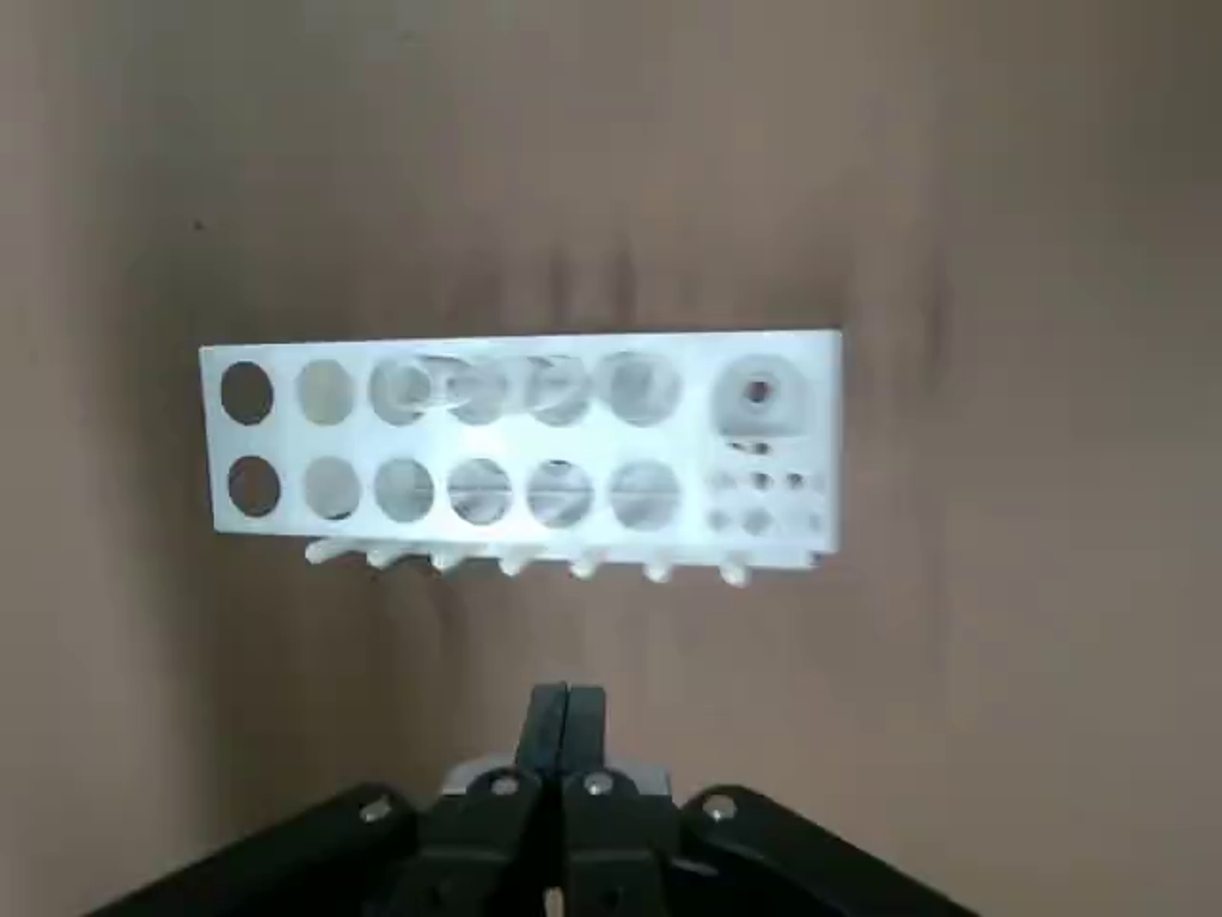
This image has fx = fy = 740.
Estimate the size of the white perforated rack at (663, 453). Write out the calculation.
Actual size ≈ 22.1 cm
Edge pixels: (211, 469), (839, 455)
Apparent size = √((839 − 211)² + (469 − 455)²) = 628 px
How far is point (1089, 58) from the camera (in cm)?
27.9
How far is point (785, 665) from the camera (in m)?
0.33
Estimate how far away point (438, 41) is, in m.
0.33
